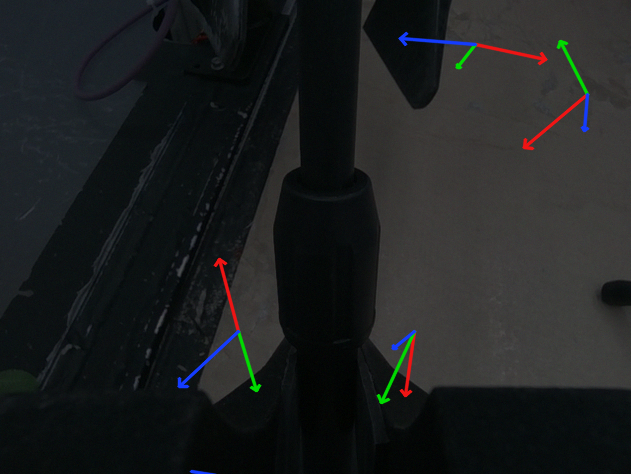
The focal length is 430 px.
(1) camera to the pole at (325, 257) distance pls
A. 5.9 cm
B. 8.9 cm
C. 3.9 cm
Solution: B
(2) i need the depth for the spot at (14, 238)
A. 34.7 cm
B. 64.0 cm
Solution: A
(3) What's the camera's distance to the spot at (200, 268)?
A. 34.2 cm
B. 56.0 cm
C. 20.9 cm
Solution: A
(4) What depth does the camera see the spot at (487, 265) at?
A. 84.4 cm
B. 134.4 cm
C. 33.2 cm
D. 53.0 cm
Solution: C
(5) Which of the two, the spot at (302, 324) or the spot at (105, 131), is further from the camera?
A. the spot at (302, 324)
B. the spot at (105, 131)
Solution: B
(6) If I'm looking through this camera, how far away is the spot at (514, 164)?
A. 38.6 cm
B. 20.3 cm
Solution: A
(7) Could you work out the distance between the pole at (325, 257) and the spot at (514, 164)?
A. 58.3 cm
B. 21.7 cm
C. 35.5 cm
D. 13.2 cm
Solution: C
